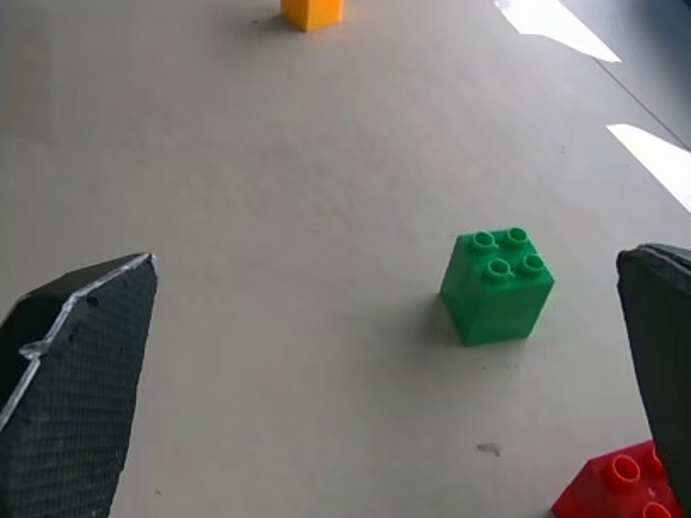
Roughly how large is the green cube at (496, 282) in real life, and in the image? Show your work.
Real size ≈ 4.4 cm
Edges: (488, 231), (505, 339)
Apparent size = sqrt((505 - 488)^2 + (339 - 231)^2) = 109 px
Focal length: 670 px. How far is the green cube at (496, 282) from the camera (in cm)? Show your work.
Depth = focal length * real size / apparent size = 670 * 4.4 / 109 = 27.0 cm
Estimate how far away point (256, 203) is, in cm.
31.5
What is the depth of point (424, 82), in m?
0.399
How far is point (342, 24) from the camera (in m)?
0.436
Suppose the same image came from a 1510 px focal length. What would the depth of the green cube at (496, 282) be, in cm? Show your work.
Depth = focal length * real size / apparent size = 1510 * 4.4 / 109 = 61.0 cm
